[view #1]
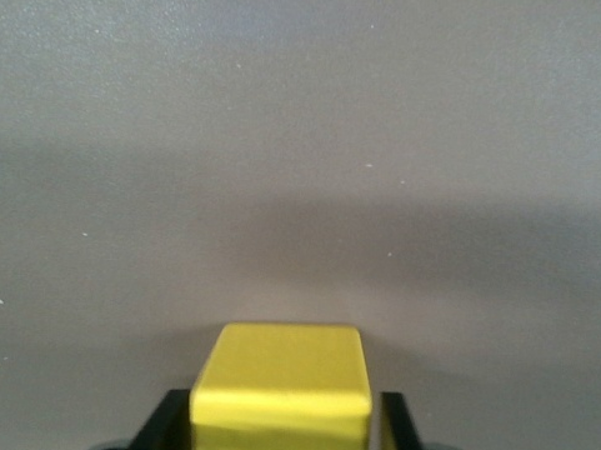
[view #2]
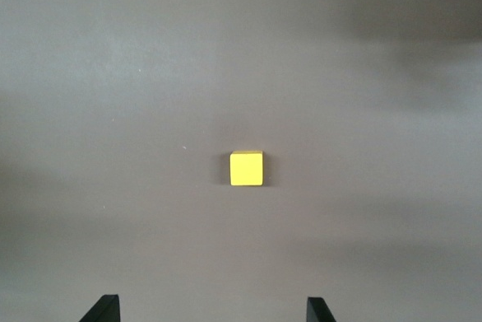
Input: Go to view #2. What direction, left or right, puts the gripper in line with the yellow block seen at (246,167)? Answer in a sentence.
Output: Aligning the TCP with the yellow block seen at (246,167) requires a shift to the right.
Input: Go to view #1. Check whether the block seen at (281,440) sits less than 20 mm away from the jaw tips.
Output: no
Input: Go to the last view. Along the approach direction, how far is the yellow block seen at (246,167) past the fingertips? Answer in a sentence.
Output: The forward offset of the yellow block seen at (246,167) from the gripper's fingertips along the tool axis is 335 mm.
